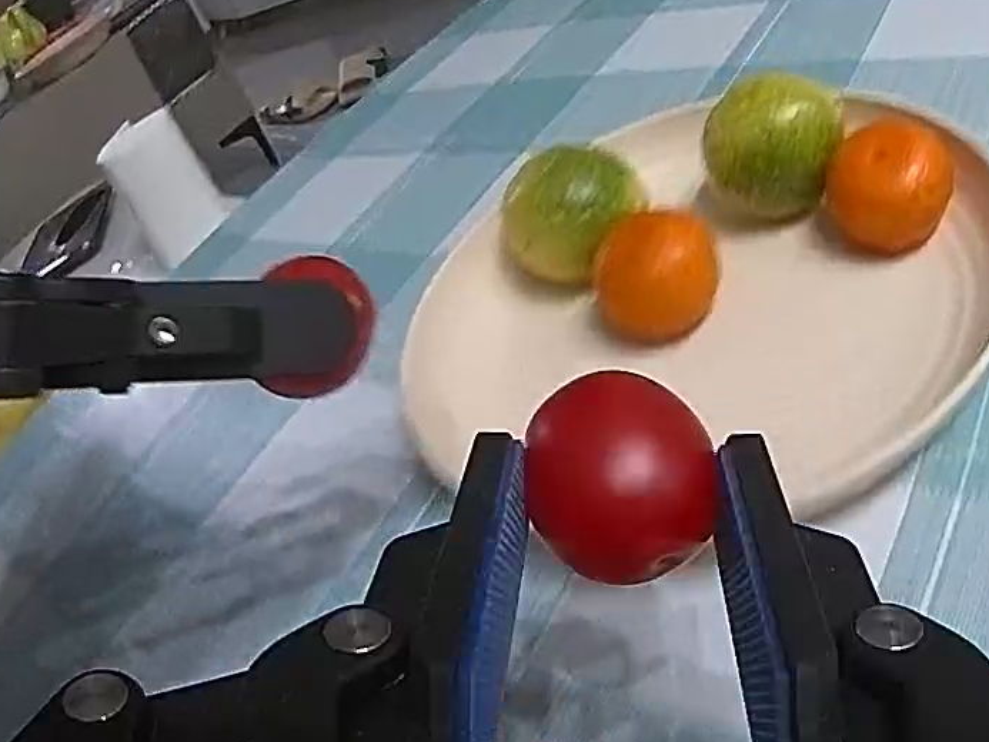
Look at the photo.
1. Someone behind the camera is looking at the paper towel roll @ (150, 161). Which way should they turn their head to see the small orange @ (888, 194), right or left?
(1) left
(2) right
(2) right
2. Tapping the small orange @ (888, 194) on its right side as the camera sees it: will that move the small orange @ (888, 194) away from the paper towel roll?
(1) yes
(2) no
(2) no
